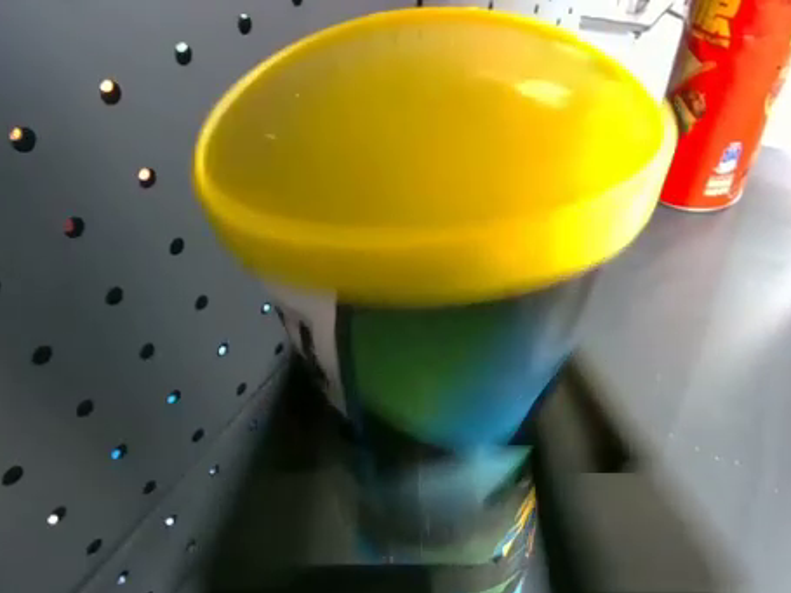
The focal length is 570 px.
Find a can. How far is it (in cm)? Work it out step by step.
Location: (743, 33)
Edges: (670, 83), (769, 111)
Span in the image = √((769 - 670)² + (111 - 83)²) = 103 px
Real span ≈ 5.6 cm
Distance = focal length × real span / span in the image = 570 × 5.6 / 103 = 31.0 cm
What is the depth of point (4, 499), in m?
0.151
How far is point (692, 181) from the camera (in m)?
0.356
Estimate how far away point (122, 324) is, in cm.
16.6
